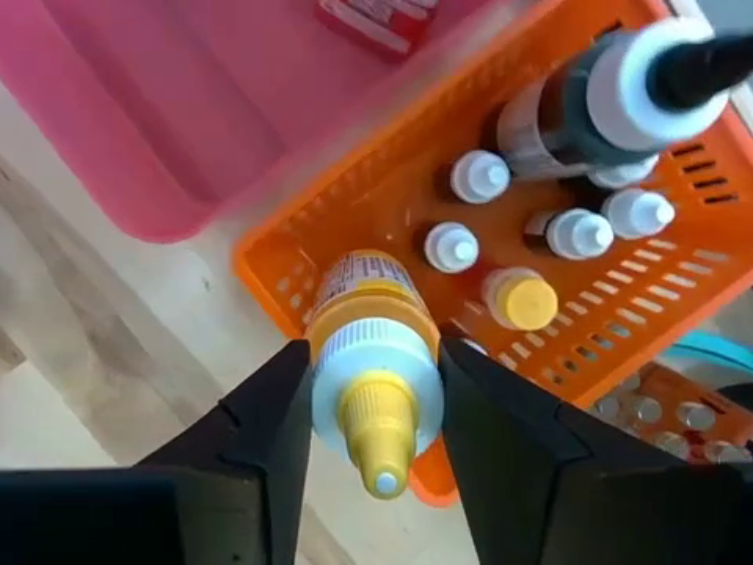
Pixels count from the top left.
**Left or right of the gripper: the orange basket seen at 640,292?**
right

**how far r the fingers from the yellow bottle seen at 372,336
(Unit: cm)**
Roughly 1.2 cm.

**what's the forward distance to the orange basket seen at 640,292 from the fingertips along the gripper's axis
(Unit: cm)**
It's 7.8 cm.

